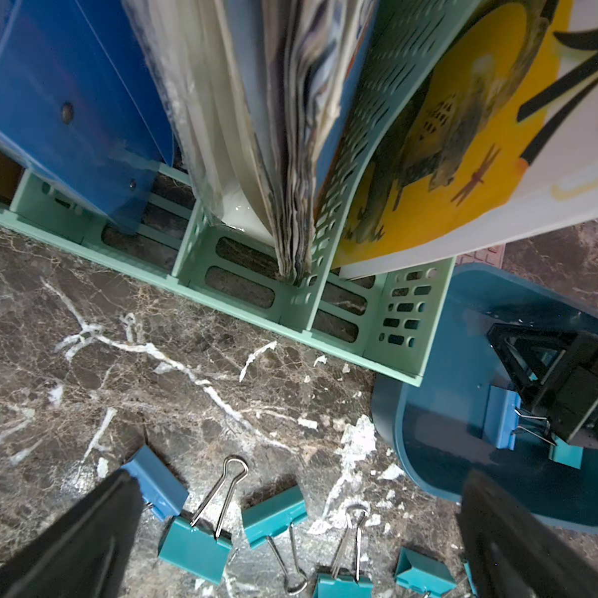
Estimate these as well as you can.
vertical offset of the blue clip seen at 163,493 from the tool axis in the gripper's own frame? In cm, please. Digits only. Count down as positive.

13.7

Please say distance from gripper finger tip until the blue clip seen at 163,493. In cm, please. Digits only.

19.2

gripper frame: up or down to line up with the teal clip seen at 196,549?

down

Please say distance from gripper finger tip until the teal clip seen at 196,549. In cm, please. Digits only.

21.5

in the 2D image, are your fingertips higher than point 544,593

yes

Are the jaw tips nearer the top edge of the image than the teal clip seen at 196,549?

yes

